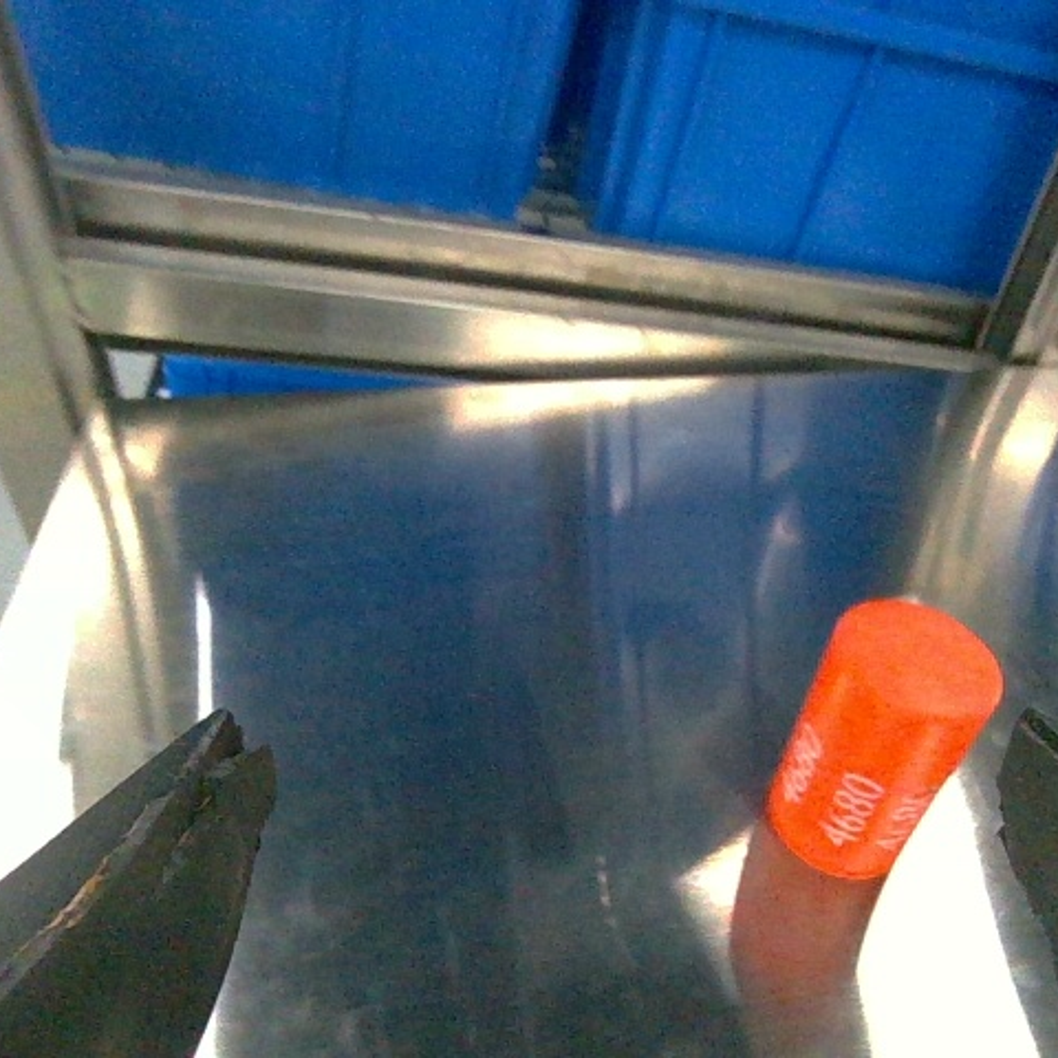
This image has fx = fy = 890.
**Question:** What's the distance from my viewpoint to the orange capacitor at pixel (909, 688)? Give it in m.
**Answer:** 0.251 m.

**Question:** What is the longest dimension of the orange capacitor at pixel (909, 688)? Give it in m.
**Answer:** 0.096 m.

